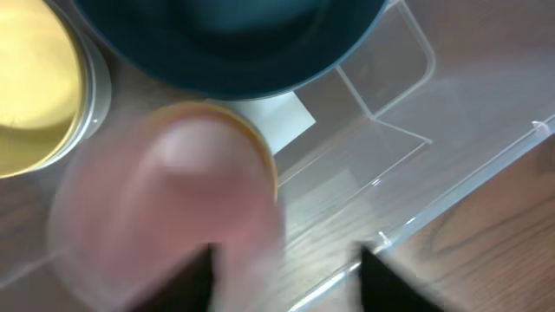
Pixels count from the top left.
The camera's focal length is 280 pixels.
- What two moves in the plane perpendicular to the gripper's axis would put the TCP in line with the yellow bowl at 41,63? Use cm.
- Go 16.6 cm left and 4.5 cm up.
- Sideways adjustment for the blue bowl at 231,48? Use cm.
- Best guess: 3.3 cm left.
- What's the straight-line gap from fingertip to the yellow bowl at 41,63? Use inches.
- Roughly 8.5 in.
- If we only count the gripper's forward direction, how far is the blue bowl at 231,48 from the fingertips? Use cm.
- Close to 14.0 cm.
